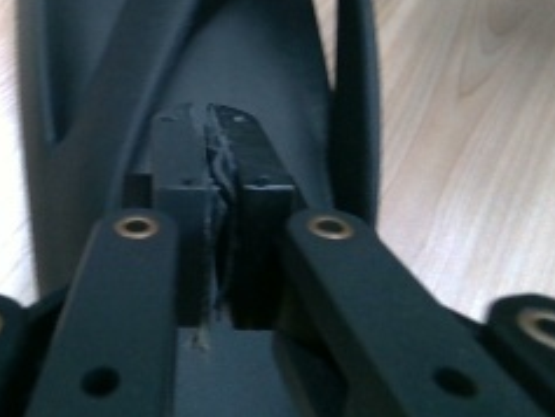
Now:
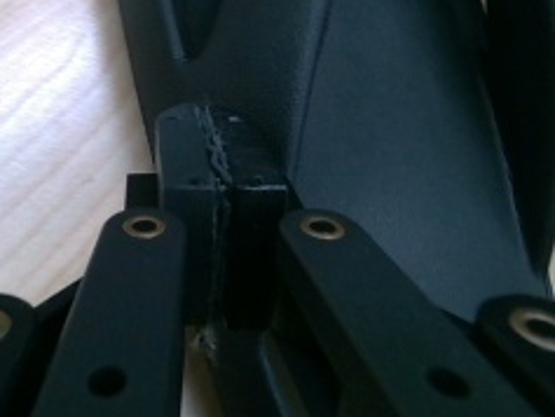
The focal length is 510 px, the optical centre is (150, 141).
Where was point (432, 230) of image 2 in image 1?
hidden
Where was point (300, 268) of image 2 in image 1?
on the gripper
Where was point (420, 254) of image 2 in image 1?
hidden
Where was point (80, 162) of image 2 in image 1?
[26, 235]
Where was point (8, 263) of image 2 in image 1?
out of view
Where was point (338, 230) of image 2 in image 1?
on the gripper
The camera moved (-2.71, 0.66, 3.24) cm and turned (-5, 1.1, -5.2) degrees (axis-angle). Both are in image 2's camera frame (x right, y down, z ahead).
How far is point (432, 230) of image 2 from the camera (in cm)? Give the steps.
In image 1: hidden, so can't triangulate
Depth by eye ~ 13.9 cm
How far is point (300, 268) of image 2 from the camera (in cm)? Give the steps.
In image 1: it moves with the camera, so can't triangulate
Depth by eye ~ 6.7 cm
